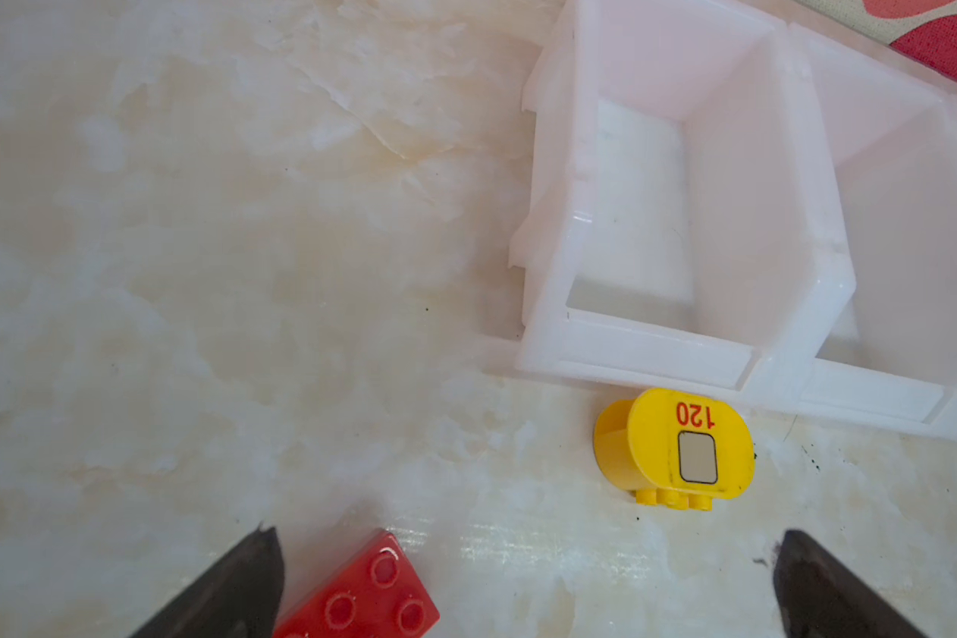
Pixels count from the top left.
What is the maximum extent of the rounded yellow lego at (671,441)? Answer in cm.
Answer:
Somewhere around 7.0 centimeters.
